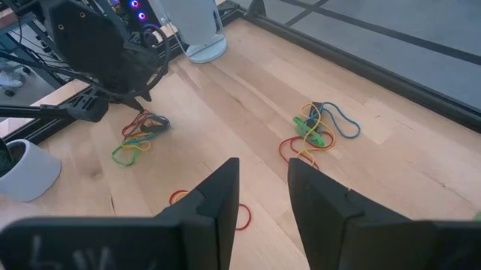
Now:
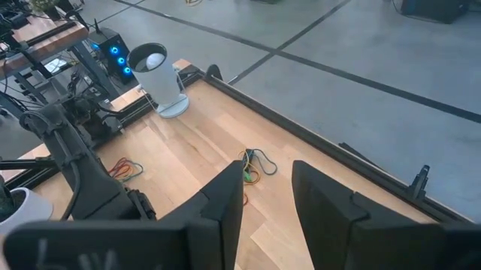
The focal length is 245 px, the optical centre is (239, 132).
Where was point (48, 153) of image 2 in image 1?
[59, 101]
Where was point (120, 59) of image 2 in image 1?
[141, 14]
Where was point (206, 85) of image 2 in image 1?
[248, 25]
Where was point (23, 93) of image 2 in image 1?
[44, 49]
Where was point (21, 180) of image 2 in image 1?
[28, 131]
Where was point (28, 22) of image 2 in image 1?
out of view
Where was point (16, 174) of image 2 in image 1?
[24, 123]
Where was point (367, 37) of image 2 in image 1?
out of view
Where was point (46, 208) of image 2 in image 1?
[52, 165]
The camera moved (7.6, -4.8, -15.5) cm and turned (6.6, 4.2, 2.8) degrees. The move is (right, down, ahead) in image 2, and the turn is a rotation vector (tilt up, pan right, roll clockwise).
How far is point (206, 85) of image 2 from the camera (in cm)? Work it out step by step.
Same point in image 1: (248, 25)
Lens distortion: small
With the camera's turn undone = (248, 25) rotated by (-6.6, -4.2, -2.8) degrees = (226, 57)
Disparity in y = 57 - 85 = -28 px
Pixels from centre = 57 - 132 = -75 px
Depth = (focal length * move down - pixels from centre * move ahead) / disparity = (245 * (-4.8) - (-75) * (-15.5)) / (-28) = (-1176 - 1162.5) / (-28) = -2338.5 / (-28) = 83.5 cm
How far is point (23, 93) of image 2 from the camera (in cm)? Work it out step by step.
Same point in image 1: (44, 49)
Lens distortion: small
With the camera's turn undone = (44, 49) rotated by (-6.6, -4.2, -2.8) degrees = (16, 85)
Disparity in y = 85 - 93 = -8 px, too small to triangulate
Estimated depth ~ 251.8 cm
